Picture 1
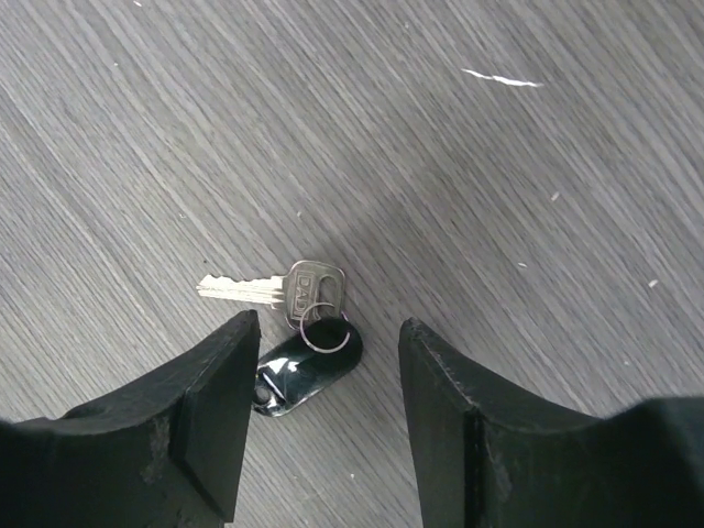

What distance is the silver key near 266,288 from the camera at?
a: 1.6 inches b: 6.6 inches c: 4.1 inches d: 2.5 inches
b
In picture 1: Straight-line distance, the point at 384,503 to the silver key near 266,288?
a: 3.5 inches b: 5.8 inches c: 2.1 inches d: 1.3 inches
a
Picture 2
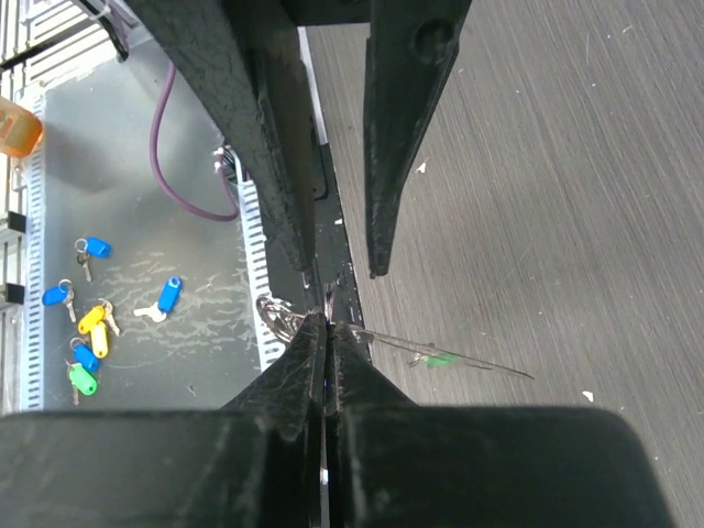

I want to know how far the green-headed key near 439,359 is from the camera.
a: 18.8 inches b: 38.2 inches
a
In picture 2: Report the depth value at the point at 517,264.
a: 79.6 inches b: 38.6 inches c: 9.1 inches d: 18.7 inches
d
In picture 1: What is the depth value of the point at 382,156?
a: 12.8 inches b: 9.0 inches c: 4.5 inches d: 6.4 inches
d
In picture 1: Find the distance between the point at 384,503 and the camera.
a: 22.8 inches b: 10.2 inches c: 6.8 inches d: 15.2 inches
c
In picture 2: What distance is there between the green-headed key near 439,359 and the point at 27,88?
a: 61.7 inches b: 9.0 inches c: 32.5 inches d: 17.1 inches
c
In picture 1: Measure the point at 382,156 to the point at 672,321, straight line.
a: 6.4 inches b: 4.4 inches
b
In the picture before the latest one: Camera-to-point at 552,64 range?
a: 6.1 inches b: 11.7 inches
a
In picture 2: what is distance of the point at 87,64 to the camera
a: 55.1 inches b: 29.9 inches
b
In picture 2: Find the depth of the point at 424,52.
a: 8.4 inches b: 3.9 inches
b
